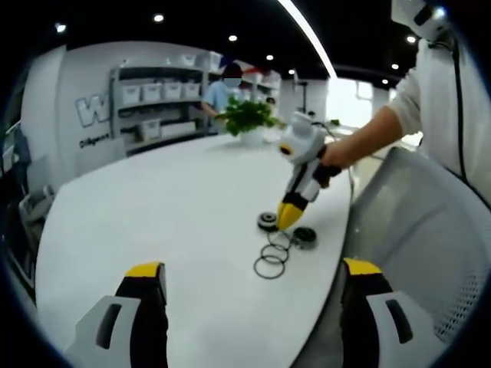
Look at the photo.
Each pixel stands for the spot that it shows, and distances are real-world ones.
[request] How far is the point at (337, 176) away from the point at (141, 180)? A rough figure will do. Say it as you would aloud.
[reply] Seventy-one centimetres.
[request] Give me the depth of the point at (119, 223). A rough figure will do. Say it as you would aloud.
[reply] Twenty-seven centimetres.
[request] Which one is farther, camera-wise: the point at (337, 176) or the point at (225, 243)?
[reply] The point at (337, 176).
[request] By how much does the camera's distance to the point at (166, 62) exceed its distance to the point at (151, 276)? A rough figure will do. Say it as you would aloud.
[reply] One hundred forty-four centimetres.
